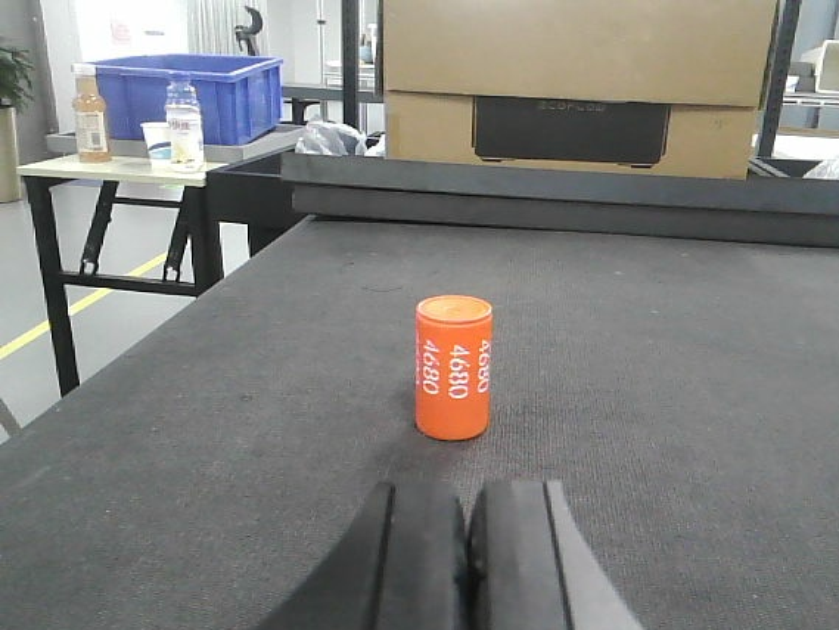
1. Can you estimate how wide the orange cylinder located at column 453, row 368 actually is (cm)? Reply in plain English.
To fit around the orange cylinder located at column 453, row 368, the fingers should spread 4.4 cm.
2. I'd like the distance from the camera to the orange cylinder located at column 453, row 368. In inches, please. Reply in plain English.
The camera sees the orange cylinder located at column 453, row 368 at a depth of 16.6 in.
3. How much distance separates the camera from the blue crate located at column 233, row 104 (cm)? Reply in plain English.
From the viewpoint of this photo, the blue crate located at column 233, row 104 is 153.1 cm away.
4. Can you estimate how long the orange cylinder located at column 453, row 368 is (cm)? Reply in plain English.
Along its longest axis, the orange cylinder located at column 453, row 368 measures 8.8 cm.
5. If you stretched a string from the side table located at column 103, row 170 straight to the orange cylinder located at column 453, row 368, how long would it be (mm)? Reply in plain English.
From the side table located at column 103, row 170 to the orange cylinder located at column 453, row 368 it is 1274 mm.
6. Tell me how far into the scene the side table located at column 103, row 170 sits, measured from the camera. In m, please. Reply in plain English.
The depth of the side table located at column 103, row 170 is 1.438 m.
